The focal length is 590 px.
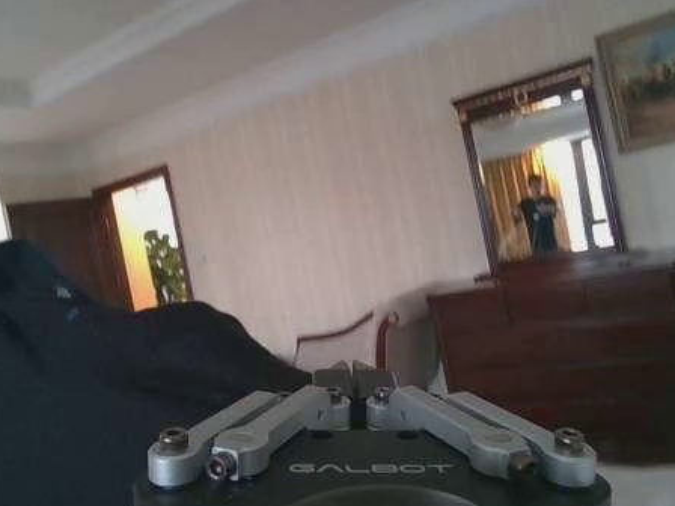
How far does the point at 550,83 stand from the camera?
300.5 centimetres

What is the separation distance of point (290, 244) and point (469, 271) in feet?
4.093

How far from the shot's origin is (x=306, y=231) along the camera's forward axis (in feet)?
12.897

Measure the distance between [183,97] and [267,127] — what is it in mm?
697

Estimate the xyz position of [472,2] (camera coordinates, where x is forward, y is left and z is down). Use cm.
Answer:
(318.7, -73.1, -136.4)

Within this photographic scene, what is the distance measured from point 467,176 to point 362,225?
736 mm

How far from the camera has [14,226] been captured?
4366 millimetres

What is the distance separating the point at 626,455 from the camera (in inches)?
103.53

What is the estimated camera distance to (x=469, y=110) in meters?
3.232

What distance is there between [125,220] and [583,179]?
3683 mm

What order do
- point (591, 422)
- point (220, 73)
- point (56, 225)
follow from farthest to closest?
1. point (56, 225)
2. point (220, 73)
3. point (591, 422)

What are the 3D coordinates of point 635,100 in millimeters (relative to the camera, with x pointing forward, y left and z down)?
(2864, -1439, -742)

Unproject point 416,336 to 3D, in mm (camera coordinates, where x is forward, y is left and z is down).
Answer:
(3141, -416, 442)

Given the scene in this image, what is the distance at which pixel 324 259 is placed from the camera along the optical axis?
388.7 centimetres

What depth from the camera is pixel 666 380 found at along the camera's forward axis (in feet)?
8.296

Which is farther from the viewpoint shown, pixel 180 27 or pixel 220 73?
pixel 220 73

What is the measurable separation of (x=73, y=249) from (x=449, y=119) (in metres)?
3.167

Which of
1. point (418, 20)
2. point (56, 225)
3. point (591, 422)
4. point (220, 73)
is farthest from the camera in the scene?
point (56, 225)

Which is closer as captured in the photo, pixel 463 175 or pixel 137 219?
pixel 463 175

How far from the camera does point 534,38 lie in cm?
307.0

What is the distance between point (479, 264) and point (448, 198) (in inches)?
16.51

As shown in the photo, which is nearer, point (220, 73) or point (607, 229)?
point (607, 229)

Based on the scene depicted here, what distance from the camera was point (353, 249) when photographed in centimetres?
376.3
